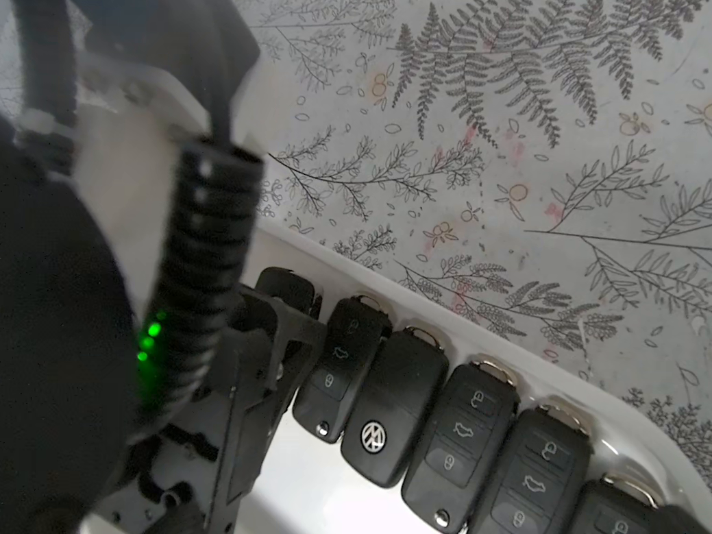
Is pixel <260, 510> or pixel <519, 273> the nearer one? Pixel <519, 273>
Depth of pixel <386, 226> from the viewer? Approx. 25 cm
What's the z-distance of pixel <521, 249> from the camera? Approx. 21 cm
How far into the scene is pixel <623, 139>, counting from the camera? Approx. 19 cm
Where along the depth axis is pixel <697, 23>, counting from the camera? Approx. 19 cm
